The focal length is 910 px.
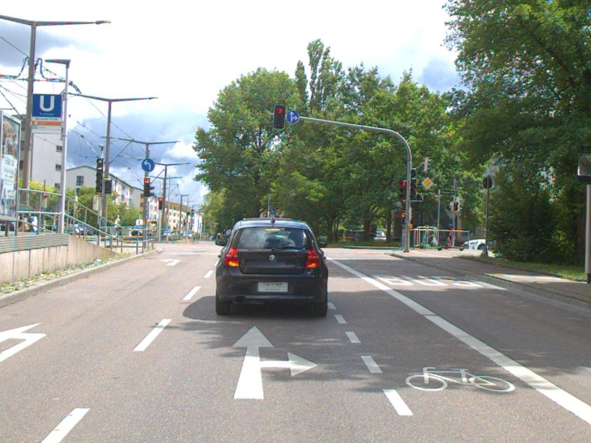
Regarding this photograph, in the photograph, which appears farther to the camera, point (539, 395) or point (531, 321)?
point (531, 321)

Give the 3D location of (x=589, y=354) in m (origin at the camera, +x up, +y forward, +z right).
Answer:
(-1.45, 10.46, 3.36)

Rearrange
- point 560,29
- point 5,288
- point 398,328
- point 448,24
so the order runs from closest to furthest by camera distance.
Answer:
point 398,328 → point 5,288 → point 560,29 → point 448,24

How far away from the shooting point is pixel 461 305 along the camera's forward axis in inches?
629

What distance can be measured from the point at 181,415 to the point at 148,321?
19.9 feet

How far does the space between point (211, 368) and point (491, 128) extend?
61.4ft

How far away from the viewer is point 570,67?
26435mm

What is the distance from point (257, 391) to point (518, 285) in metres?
13.5

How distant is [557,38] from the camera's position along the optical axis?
24.8 m

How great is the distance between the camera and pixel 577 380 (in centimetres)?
879

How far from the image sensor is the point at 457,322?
526 inches

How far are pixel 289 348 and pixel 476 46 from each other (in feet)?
64.1

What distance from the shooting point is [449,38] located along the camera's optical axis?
3242 cm

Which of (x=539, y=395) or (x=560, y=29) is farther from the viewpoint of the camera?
(x=560, y=29)

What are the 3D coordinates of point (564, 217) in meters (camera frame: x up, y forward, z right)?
(0.14, 33.02, 9.71)

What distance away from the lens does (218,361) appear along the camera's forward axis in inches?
382

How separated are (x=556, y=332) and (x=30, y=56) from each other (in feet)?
108

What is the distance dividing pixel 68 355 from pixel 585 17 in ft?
65.2

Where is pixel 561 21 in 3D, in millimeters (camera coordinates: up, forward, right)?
(5095, 24432, 7133)

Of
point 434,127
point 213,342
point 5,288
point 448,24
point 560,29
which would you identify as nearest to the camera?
point 213,342

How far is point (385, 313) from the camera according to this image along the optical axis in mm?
14544

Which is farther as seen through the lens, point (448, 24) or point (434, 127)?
point (434, 127)

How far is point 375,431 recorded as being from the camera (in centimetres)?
665
